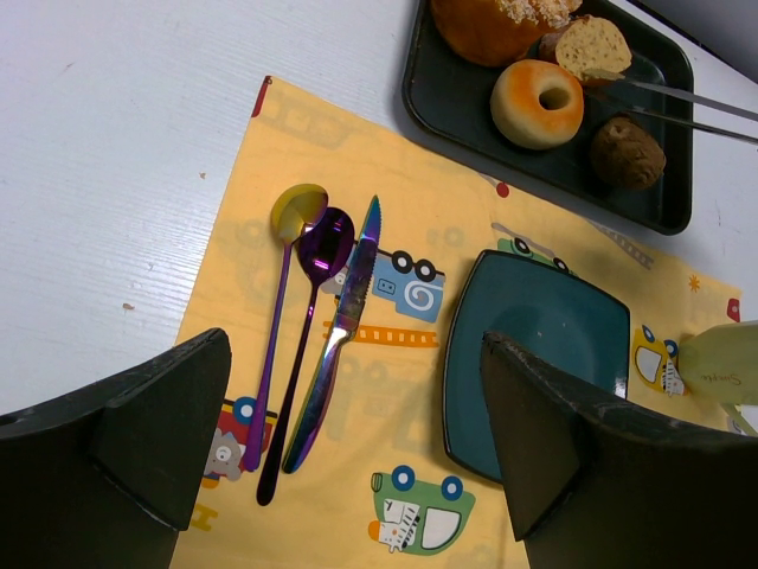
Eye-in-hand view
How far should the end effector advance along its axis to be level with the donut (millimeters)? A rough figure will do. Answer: 308mm
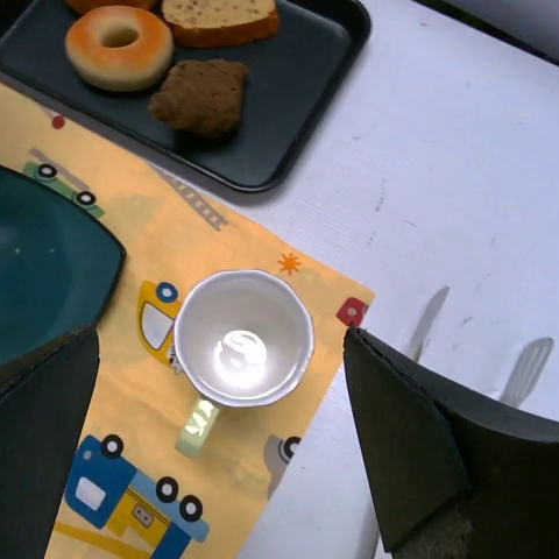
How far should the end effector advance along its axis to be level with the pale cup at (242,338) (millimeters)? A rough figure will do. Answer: 71mm
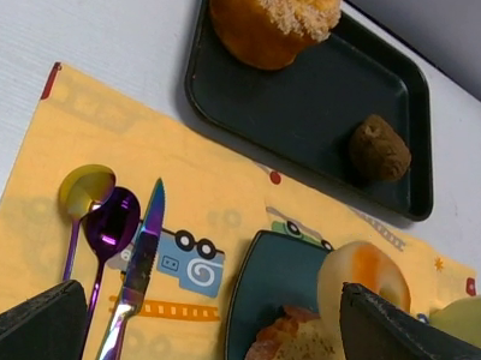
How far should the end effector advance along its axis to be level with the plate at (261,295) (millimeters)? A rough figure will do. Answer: 141mm
